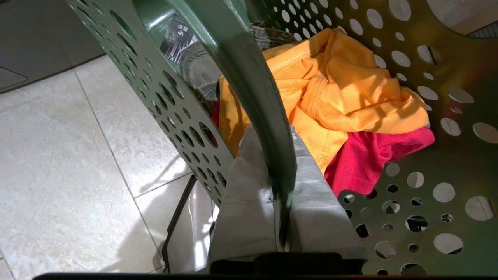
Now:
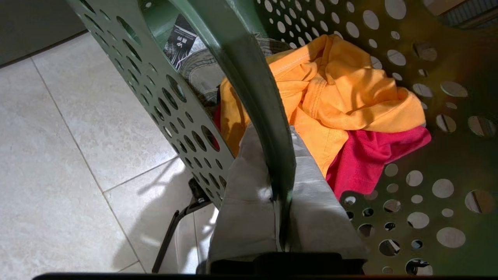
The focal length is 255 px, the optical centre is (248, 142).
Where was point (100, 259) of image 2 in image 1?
[129, 262]
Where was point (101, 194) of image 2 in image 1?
[132, 199]
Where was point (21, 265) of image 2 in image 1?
[56, 264]
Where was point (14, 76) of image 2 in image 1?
[58, 85]
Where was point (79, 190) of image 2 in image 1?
[112, 195]
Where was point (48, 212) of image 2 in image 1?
[82, 215]
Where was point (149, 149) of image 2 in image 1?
[179, 158]
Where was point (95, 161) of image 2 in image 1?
[127, 168]
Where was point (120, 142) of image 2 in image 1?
[151, 151]
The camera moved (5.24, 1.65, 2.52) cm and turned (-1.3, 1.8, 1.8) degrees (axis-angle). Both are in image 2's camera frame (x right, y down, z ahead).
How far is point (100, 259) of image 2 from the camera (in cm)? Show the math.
In image 1: (129, 262)
Lens distortion: small
Without the rotation = (129, 262) rotated by (1.3, -1.8, -1.8) degrees = (124, 261)
Parallax in x = 124 - 100 = 24 px
Pixels from centre = 124 - 248 = -124 px
Depth = (focal length * move right - pixels from centre * move ahead) / parallax = (255 * 5.24 - (-124) * 2.52) / 24 = (1336.2 - (-312.48)) / 24 = 1648.68 / 24 = 68.7 cm
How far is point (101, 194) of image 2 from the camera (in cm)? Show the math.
In image 1: (132, 199)
Lens distortion: small
Without the rotation = (132, 199) rotated by (1.3, -1.8, -1.8) degrees = (125, 198)
Parallax in x = 125 - 101 = 24 px
Pixels from centre = 125 - 248 = -123 px
Depth = (focal length * move right - pixels from centre * move ahead) / parallax = (255 * 5.24 - (-123) * 2.52) / 24 = (1336.2 - (-309.96)) / 24 = 1646.16 / 24 = 68.6 cm
